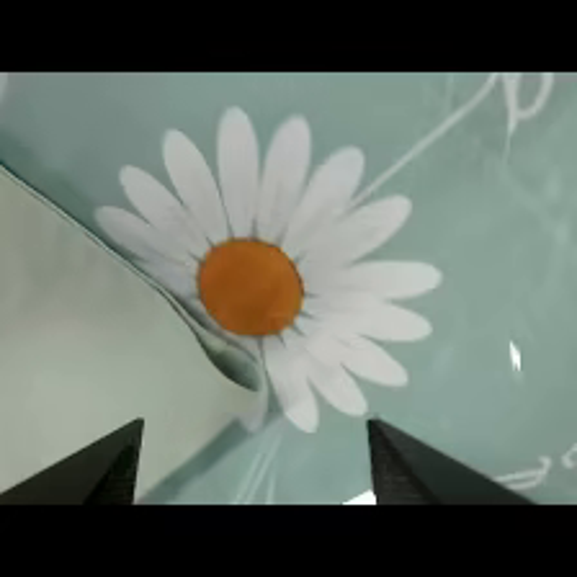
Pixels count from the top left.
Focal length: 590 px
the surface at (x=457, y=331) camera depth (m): 0.192
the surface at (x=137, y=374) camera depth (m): 0.238
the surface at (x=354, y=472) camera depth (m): 0.226
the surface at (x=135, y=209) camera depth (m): 0.206
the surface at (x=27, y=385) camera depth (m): 0.260
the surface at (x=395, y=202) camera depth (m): 0.181
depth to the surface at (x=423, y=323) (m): 0.194
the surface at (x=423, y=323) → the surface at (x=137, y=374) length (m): 0.113
